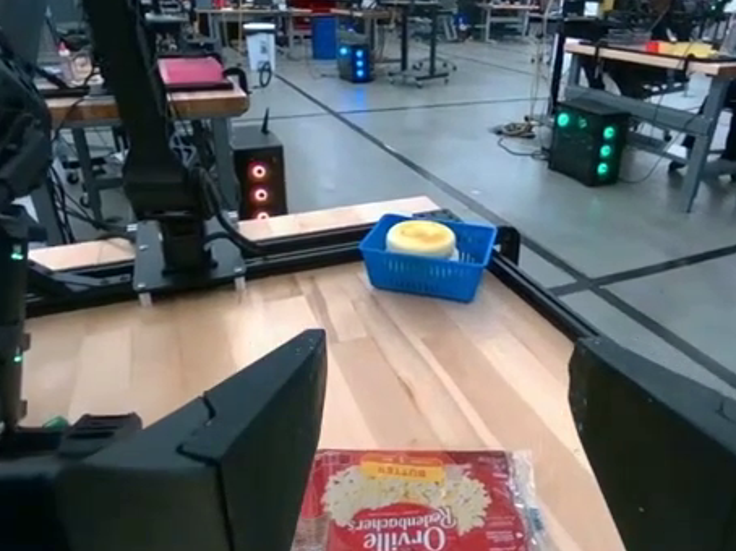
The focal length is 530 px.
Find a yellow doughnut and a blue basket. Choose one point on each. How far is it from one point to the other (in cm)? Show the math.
Yellow doughnut: pixel (422, 239), depth: about 62.5 cm
Blue basket: pixel (432, 276), depth: about 62.0 cm
Gap in the image plane: about 4.6 cm
Depth gap = 62.5 - 62.0 = 0.5 cm
Straight-line distance = sqrt(gap in the image plane^2 + depth gap^2) = sqrt(4.6^2 + 0.5^2) = 4.6 cm
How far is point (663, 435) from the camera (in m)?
0.073
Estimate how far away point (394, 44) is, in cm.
624.2
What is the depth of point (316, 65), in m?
6.438
